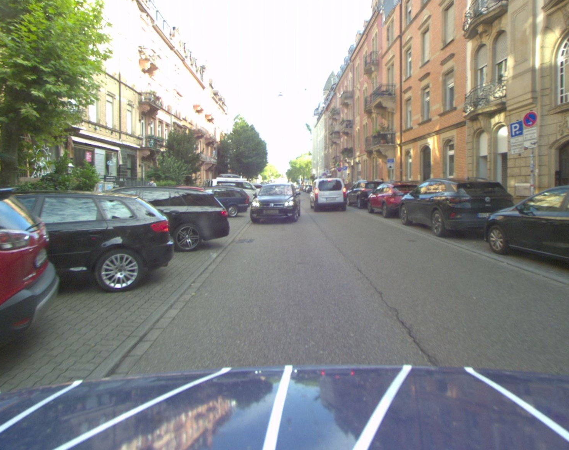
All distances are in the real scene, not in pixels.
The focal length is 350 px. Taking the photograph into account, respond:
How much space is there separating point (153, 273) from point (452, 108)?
1732cm

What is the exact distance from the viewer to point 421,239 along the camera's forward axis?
987cm

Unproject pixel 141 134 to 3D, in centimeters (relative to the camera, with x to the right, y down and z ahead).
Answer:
(-1169, -743, 2827)

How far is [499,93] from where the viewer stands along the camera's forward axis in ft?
41.3

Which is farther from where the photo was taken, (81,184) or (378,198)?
(378,198)

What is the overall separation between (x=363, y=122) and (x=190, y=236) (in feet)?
99.6

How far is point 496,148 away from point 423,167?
24.0ft

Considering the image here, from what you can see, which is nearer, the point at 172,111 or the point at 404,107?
the point at 404,107

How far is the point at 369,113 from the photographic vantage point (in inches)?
1214

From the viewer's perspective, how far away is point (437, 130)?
18117 millimetres

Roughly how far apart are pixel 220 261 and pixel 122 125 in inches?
842

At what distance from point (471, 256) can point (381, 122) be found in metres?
22.7

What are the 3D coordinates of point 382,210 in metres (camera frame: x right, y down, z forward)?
(4.23, -0.67, 15.02)

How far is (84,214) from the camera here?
4983 mm

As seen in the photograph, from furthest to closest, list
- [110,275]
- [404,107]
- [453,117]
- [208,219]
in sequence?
[404,107], [453,117], [208,219], [110,275]

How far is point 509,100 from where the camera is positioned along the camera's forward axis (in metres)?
11.9

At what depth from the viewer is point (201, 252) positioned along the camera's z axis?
354 inches

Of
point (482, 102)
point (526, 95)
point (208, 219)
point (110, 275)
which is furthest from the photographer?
point (482, 102)

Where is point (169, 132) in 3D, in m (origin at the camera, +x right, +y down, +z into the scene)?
(-11.93, -9.71, 35.79)

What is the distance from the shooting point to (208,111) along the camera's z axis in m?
52.7

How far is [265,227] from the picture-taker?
45.8 ft

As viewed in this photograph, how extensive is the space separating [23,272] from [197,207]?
21.7 ft

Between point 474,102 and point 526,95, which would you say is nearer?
point 526,95
